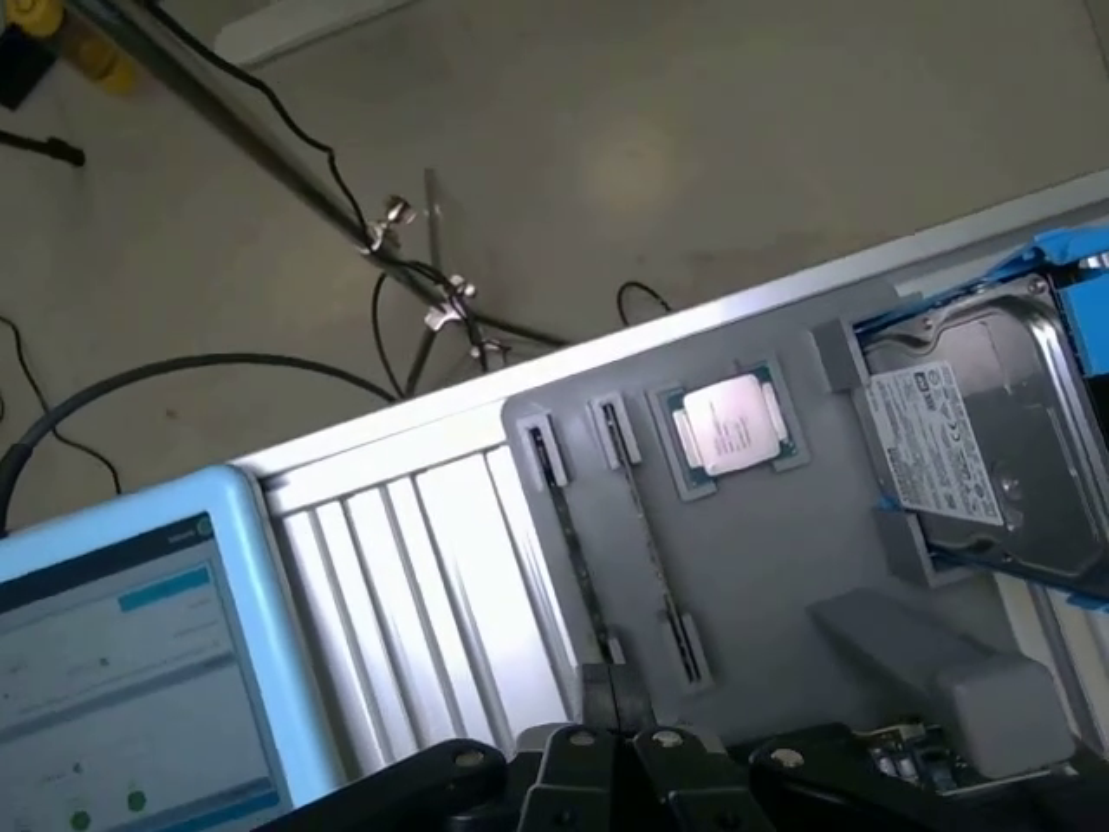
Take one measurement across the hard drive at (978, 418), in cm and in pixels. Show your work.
True size ≈ 9.9 cm
Edges: (942, 305), (1029, 576)
Size in pixels = √((1029 − 942)² + (576 − 305)²) = 285 px
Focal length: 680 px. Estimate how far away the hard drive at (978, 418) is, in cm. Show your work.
Distance from the camera = focal length × true size ÷ size in pixels = 680 × 9.9 ÷ 285 = 23.6 cm
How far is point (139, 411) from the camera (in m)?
1.24
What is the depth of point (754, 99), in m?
1.22
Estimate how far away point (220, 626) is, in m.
0.32
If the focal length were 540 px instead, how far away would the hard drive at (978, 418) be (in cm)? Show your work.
Distance from the camera = focal length × true size ÷ size in pixels = 540 × 9.9 ÷ 285 = 18.8 cm
